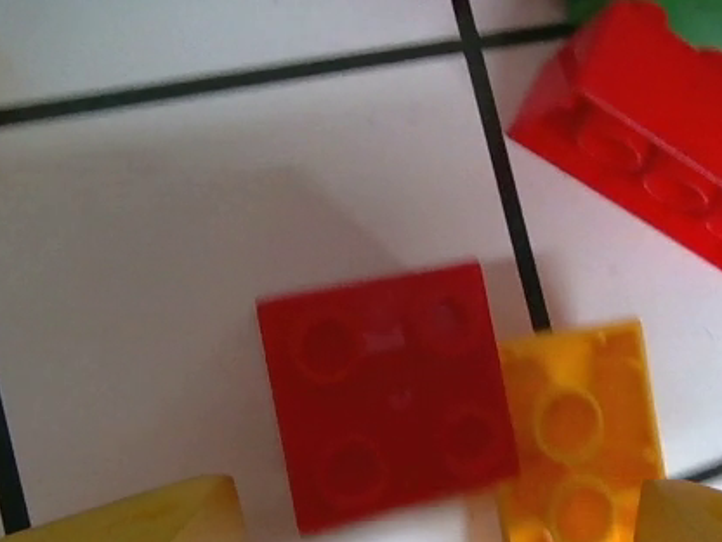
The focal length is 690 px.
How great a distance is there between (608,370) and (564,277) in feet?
0.092

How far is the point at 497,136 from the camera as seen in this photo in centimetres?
13.8

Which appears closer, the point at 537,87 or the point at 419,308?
the point at 419,308

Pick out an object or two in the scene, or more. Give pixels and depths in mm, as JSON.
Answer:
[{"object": "orange strip", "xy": [580, 492], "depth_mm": 115}, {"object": "red square", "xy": [391, 393], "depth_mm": 92}]

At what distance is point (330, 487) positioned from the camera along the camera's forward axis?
90mm

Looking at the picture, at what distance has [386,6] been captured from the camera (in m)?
0.136

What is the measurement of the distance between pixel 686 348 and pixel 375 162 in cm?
7.8

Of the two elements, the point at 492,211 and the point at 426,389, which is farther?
the point at 492,211

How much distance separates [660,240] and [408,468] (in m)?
0.084

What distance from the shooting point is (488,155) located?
0.452ft

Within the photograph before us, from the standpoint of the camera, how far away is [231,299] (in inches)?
5.03

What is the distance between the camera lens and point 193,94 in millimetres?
129

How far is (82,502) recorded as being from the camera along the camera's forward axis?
12.2cm

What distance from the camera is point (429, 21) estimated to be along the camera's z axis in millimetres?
138

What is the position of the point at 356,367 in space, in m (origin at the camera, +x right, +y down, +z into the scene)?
(0.000, 0.013, 0.091)

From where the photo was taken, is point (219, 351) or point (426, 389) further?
point (219, 351)

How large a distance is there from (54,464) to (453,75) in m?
0.102

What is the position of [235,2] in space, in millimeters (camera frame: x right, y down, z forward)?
(-24, -51, 131)
